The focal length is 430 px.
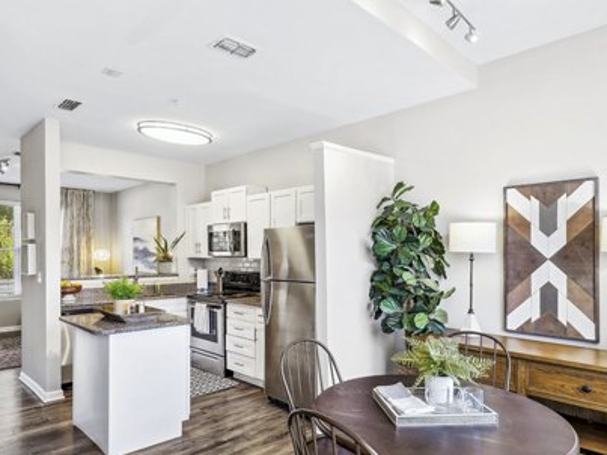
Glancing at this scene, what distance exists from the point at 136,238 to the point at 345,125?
4874 mm

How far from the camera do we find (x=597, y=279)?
9.42ft

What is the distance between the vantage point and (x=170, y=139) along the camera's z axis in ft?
14.2

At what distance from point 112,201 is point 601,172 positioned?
8157mm

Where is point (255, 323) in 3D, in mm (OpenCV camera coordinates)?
(-512, 1008, 4390)

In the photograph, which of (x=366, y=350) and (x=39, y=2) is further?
(x=366, y=350)

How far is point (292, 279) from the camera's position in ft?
12.4

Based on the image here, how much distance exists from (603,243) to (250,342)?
3165mm

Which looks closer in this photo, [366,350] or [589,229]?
[589,229]

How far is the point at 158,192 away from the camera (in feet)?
23.7

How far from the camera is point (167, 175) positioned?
5.85 meters

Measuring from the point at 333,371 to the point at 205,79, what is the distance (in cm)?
230

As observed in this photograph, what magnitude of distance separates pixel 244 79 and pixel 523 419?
2786 mm

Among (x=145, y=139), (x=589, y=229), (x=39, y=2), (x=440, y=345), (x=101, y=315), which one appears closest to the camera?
(x=440, y=345)

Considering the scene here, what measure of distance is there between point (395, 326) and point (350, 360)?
0.47 m

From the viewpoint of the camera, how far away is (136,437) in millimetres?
2939

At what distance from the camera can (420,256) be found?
3439mm

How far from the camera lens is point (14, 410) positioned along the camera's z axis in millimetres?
3662

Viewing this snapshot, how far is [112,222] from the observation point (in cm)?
852

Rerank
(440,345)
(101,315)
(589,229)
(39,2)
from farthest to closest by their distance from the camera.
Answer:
(101,315) → (589,229) → (39,2) → (440,345)

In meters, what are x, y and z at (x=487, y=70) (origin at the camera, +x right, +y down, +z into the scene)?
(1.43, -1.22, 3.48)

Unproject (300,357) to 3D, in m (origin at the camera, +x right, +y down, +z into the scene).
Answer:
(-0.03, 1.16, 3.70)

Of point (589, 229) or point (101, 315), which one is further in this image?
point (101, 315)
